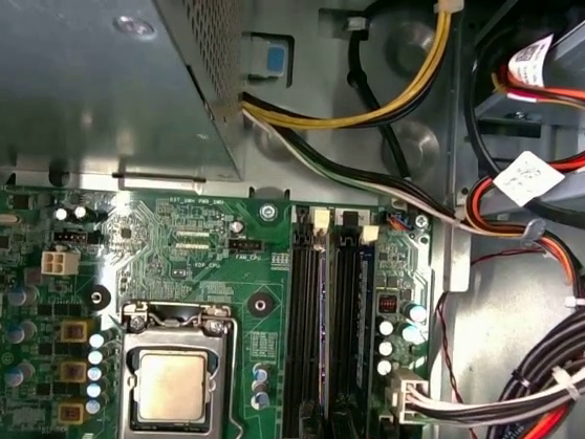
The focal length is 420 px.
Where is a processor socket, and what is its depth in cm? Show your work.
Position in the image: (172, 383)
Edges: (135, 386), (206, 387)
Apparent size = √((206 - 135)² + (387 - 386)²) = 71 px
Actual size ≈ 3.1 cm
Depth = focal length · actual size / apparent size = 420 · 3.1 / 71 = 18.3 cm
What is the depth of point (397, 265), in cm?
19.6
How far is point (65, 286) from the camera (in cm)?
18.9
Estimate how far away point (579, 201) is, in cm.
12.4
